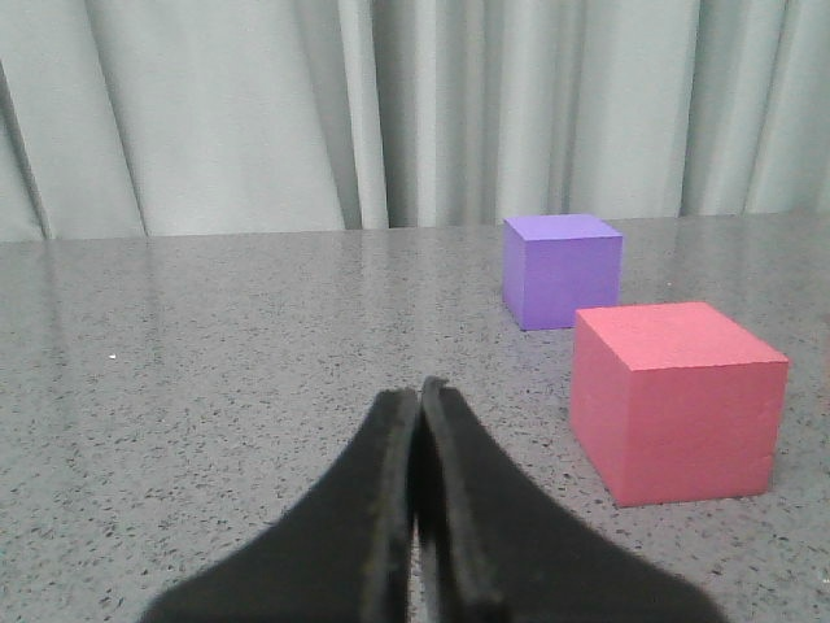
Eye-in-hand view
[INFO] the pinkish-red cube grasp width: 84 millimetres
